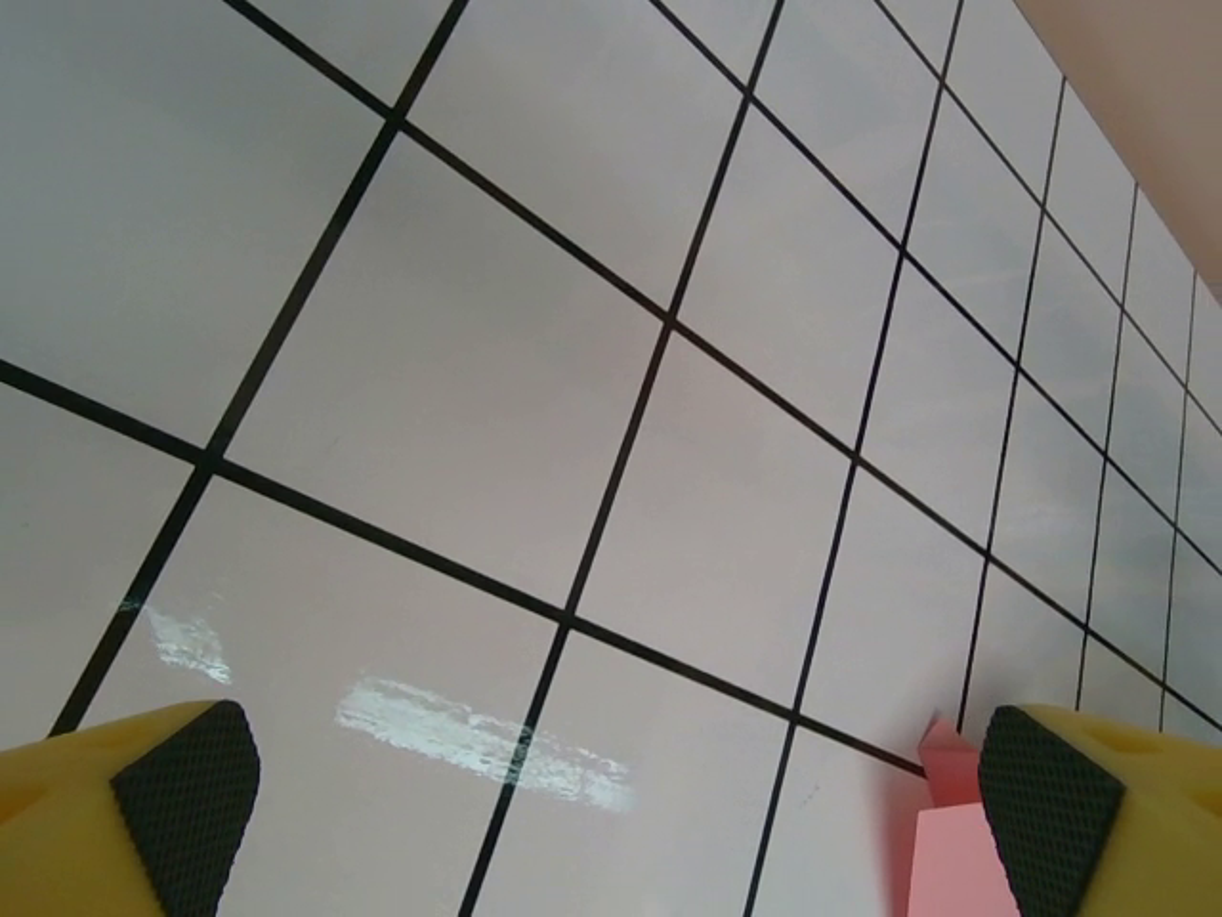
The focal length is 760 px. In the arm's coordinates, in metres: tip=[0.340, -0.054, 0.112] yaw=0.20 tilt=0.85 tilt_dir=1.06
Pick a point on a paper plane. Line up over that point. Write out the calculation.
Paper plane: pixel (946, 851)
Where the gripper would land: (351, 660)
Error right in the image: about 0.218 m
Error up in the image: about -0.082 m
Image right, in the arm's axes = (cos(yaw), sin(yaw)) = (cos(0.20), sin(0.20)) = (0.980, 0.199)
Image up, in the arm's axes = (-sin(yaw), cos(yaw)) = (-0.199, 0.980)
Move = error right * image right + error up * image up = 0.218 * (0.980, 0.199) + (-0.082) * (-0.199, 0.980) = (0.230, -0.037) m
Target = tip + move = (0.340, -0.054) + (0.230, -0.037) = (0.570, -0.091) m
Distance to move = sqrt(0.230^2 + (-0.037)^2) = 0.233 m
Lined up before the move (within 0.02 m)? 0.233 >= 0.02, so no
